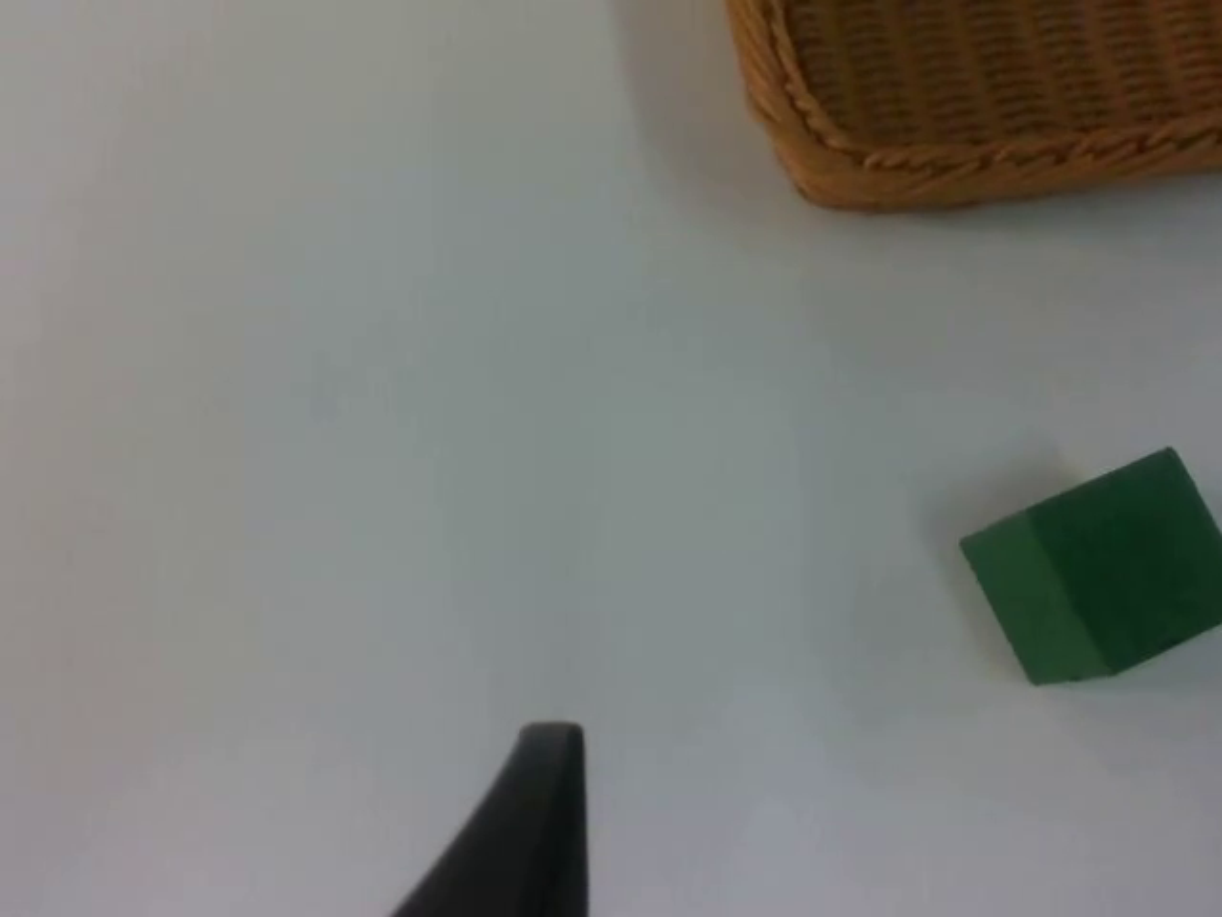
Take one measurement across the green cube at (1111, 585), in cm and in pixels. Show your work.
Physical size ~ 4.8 cm
Endpoints: (1067, 492), (1147, 659)
Size in pixels = sqrt((1147 - 1067)**2 + (659 - 492)**2) = 185 px
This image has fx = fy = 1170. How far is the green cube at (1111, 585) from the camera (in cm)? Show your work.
Distance from the camera = focal length * physical size / size in pixels = 1170 * 4.8 / 185 = 30.4 cm
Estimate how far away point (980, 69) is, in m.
0.40
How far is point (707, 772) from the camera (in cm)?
33.9
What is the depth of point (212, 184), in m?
0.37
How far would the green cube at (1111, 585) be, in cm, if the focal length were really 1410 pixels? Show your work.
Distance from the camera = focal length * physical size / size in pixels = 1410 * 4.8 / 185 = 36.6 cm
